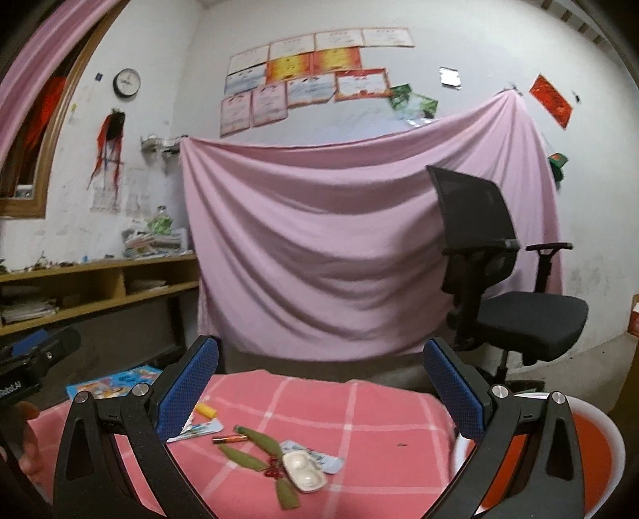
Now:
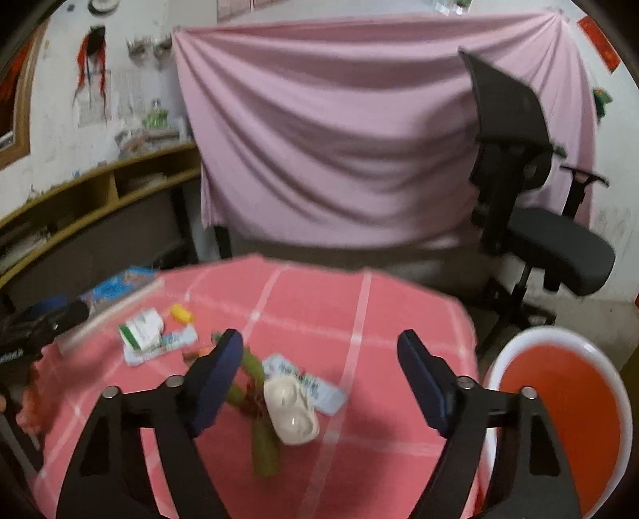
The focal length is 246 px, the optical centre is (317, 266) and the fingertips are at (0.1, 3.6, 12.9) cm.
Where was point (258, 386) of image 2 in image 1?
[278, 459]
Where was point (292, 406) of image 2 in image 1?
[305, 468]
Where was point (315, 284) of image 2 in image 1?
[314, 392]
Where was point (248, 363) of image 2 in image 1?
[269, 444]
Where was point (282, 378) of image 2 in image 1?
[296, 452]
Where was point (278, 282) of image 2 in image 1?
[285, 391]
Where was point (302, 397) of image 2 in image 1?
[312, 463]
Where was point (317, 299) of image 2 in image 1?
[316, 402]
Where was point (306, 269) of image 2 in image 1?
[305, 381]
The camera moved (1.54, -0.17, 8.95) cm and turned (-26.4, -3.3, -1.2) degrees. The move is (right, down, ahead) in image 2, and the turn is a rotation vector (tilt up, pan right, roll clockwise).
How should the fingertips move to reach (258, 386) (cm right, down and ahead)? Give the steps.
Same point in image 1: (278, 459)
Lens distortion: too large to triangulate
Depth by eye: about 16.0 cm
Right of the camera: about -4.3 cm
Down from the camera: about 8.7 cm
Offset = (right, down, depth) - fingertips = (-4.3, 8.7, 16.0) - (0.1, 3.6, 12.9) = (-4.4, 5.1, 3.1) cm
Would closing now pinch that exact spot? no
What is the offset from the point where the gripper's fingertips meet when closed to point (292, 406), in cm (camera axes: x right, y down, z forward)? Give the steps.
Same point in image 1: (305, 468)
Lens distortion: too large to triangulate
Depth by eye: about 14.3 cm
Right of the camera: about -1.6 cm
Down from the camera: about 9.2 cm
Offset = (right, down, depth) - fingertips = (-1.6, 9.2, 14.3) - (0.1, 3.6, 12.9) = (-1.7, 5.6, 1.4) cm
Would closing now pinch that exact spot? no
